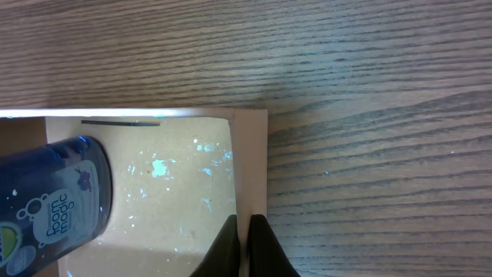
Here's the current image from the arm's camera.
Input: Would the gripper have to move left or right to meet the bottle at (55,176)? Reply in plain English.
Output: The lateral correction needed for the bottle at (55,176) is to the left.
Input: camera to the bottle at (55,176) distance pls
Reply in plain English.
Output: The camera's distance to the bottle at (55,176) comes out to 6.0 inches.
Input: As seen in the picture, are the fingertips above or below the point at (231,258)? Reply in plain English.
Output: In the picture, the fingertips are above the point at (231,258).
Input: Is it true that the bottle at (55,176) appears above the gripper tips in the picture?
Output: Yes.
